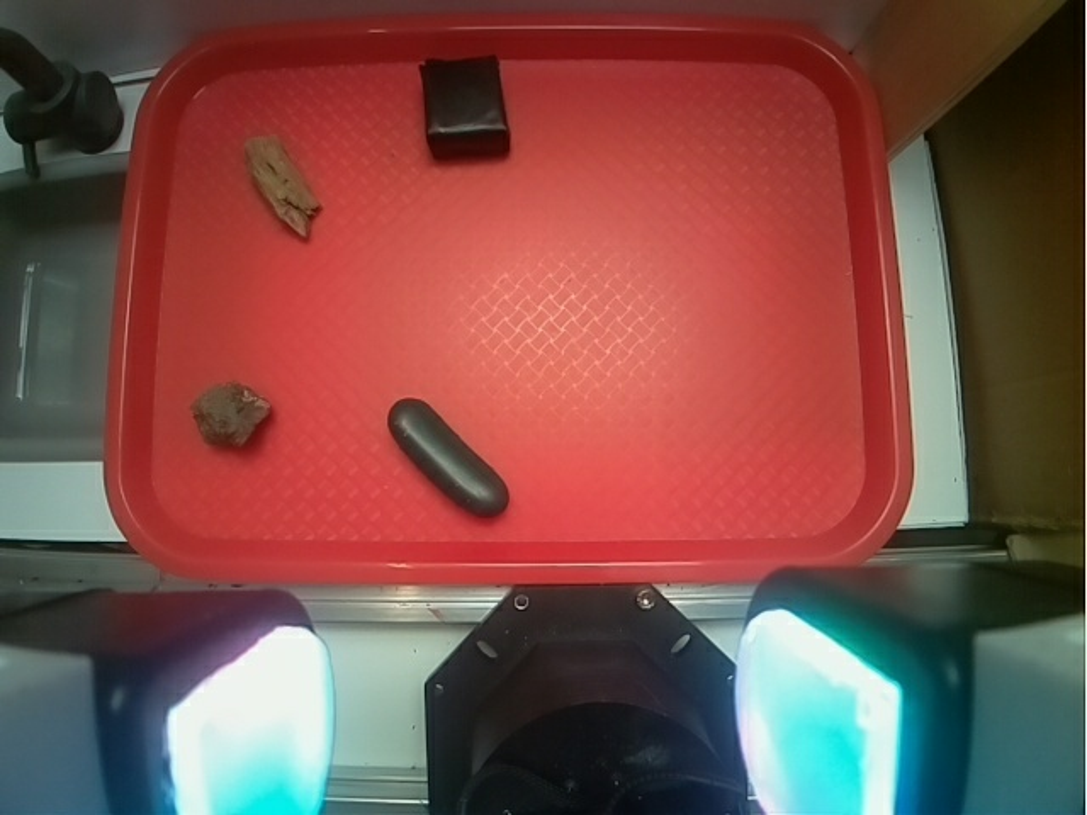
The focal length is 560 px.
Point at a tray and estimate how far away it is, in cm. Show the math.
Position in the image: (508, 552)
Edge pixels: (116, 301), (899, 301)
Apparent span = 899 - 116 = 783 px
Real span ~ 41.8 cm
Distance from the camera = focal length * real span / apparent span = 560 * 41.8 / 783 = 29.9 cm
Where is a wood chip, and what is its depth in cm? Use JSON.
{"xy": [282, 182], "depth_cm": 30.1}
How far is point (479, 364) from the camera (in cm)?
29.7
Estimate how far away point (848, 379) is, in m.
0.293
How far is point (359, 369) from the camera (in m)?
0.298
